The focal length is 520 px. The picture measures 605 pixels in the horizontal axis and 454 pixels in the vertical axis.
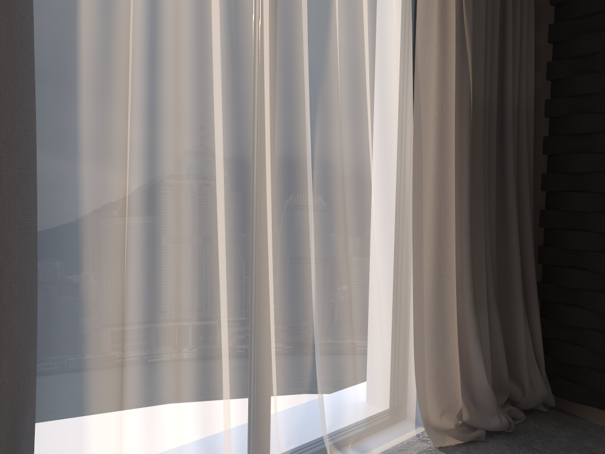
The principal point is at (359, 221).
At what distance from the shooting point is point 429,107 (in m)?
2.29

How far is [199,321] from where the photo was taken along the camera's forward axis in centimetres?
159

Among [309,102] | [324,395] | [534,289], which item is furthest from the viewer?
[534,289]

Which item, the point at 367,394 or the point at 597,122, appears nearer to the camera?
the point at 367,394

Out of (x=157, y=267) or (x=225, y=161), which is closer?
(x=157, y=267)

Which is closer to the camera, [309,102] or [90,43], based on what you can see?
[90,43]

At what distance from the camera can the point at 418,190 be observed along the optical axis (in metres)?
2.29

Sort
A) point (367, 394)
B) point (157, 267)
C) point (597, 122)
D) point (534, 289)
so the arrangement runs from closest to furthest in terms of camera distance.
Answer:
point (157, 267) → point (367, 394) → point (597, 122) → point (534, 289)

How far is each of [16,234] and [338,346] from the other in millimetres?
1193

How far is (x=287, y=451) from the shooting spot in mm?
1943

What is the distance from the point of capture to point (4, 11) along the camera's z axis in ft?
3.76

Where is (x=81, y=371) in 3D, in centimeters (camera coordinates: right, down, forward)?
(-73, 39, 136)

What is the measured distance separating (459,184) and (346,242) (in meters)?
0.69

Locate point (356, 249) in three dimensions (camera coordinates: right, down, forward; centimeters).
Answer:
(-1, 11, 209)

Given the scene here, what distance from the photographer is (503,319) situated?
2722mm

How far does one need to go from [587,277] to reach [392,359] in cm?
112

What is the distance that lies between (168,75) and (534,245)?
2.24 metres

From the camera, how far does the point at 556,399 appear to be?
2883 millimetres

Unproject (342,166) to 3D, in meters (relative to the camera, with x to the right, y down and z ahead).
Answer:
(-0.06, -0.21, 2.01)

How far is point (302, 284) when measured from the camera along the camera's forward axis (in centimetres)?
184

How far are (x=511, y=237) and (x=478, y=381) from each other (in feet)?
2.43

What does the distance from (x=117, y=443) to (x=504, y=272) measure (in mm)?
1945

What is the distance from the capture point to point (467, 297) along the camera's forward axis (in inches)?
94.7
